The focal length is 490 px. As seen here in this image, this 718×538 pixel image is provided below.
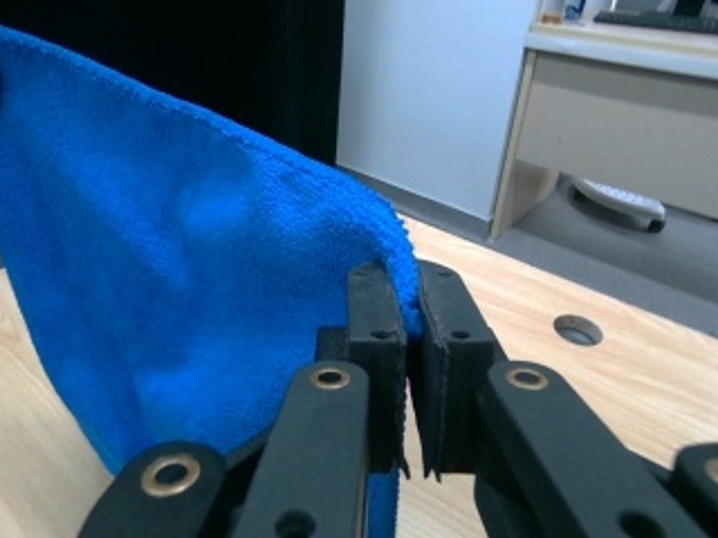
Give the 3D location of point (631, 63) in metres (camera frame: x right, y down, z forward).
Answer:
(0.756, -0.570, 1.347)

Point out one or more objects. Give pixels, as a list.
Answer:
- blue cloth (173, 279)

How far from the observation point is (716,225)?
1967 millimetres

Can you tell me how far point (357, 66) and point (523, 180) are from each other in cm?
79.0

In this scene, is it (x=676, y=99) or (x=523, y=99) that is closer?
(x=676, y=99)

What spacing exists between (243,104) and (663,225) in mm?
1669

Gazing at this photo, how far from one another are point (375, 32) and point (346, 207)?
6.299 feet

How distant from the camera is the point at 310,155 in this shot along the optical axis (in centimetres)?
207.1

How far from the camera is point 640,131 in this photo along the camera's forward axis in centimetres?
140.8

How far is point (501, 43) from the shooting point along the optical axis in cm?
152.2

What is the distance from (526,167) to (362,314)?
185.7cm

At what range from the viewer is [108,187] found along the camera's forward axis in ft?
0.613

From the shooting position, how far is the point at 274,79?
71.81 inches

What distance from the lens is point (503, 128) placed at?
1629 millimetres

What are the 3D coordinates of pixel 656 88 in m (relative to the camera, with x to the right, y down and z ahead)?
(0.818, -0.497, 1.337)

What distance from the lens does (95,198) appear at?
18.9 cm

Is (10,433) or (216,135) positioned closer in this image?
(216,135)
